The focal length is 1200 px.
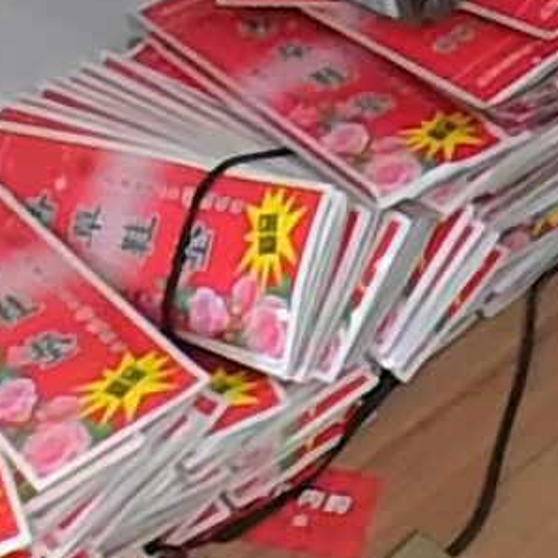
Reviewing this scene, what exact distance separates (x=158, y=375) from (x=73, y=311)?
2.94 inches

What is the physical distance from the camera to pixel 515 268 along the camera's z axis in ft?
2.891

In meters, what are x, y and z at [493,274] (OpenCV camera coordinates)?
(0.156, -0.003, 0.859)

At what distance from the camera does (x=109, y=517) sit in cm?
70.9

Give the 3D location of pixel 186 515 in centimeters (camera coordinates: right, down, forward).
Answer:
(-5.9, 15.1, 77.0)

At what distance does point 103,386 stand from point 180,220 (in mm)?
132

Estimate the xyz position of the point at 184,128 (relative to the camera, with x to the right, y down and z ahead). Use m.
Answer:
(-0.066, -0.106, 0.843)

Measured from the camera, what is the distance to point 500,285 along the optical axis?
88.3 cm

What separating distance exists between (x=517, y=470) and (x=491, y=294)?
139 millimetres

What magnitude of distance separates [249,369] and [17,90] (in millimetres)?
294

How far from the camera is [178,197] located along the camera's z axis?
786 mm

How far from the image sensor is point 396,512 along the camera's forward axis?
0.794m

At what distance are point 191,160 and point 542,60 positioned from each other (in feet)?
0.792

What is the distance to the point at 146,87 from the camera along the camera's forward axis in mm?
882

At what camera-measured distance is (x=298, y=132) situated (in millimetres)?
802

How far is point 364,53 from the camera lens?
0.838 meters

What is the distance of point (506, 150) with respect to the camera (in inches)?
31.81

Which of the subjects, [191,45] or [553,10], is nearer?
[553,10]

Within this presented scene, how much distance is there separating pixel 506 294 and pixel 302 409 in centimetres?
20.0

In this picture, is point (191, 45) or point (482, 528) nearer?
point (482, 528)
